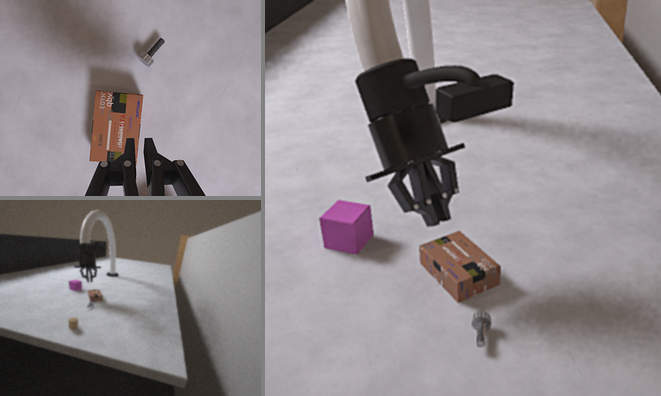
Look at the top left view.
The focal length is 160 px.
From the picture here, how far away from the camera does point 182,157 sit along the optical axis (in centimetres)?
20.9

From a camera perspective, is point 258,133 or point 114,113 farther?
point 258,133

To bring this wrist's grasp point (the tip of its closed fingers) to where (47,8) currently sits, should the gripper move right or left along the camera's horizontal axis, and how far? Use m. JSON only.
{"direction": "left", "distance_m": 0.110}

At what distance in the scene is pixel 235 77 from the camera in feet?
0.676

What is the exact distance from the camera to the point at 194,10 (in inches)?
7.92

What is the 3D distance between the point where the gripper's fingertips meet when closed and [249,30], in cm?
20.4

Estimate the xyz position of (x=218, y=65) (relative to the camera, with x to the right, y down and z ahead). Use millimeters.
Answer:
(113, -42, 205)

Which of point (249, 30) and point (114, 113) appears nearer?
point (114, 113)

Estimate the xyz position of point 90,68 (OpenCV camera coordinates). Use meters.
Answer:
(-0.051, -0.037, 0.201)

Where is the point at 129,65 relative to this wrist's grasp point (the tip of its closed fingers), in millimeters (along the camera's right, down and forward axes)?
(-8, -80, 71)

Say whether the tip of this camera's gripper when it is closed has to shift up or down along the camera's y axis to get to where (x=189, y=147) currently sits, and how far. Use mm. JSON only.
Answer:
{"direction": "down", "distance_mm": 26}

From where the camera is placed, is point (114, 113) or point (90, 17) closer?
point (114, 113)

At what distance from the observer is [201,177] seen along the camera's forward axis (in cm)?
21.1

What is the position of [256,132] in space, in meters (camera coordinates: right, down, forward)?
(0.166, 0.045, 0.210)

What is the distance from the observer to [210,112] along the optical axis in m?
0.207

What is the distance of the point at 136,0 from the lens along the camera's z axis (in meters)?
0.199

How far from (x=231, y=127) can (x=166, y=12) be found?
0.170m

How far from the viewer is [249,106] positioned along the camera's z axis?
0.683ft

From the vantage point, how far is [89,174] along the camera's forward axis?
207 mm

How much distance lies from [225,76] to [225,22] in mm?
70

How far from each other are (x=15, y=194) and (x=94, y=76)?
18.3 cm

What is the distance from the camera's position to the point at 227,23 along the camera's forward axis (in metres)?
0.203

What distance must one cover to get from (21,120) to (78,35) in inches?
5.07

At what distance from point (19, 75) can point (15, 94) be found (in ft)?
0.082

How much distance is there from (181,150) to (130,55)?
0.140 m
